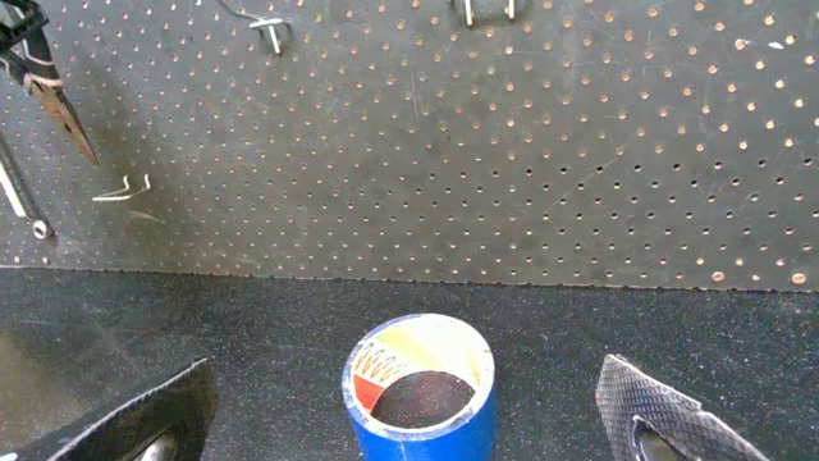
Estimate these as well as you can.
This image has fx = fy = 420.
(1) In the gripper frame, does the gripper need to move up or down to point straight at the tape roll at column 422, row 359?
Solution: down
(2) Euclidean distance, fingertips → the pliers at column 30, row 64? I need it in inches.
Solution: about 17.1 inches
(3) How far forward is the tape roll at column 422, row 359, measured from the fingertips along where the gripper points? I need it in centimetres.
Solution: about 14.0 centimetres
